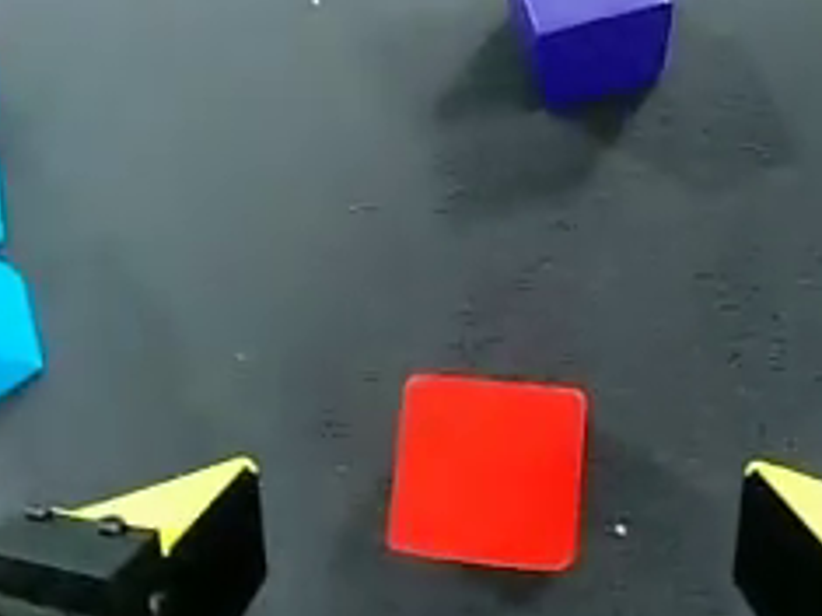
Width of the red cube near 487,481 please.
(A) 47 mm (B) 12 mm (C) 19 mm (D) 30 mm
D
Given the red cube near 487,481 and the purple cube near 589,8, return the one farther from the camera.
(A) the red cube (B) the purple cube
B
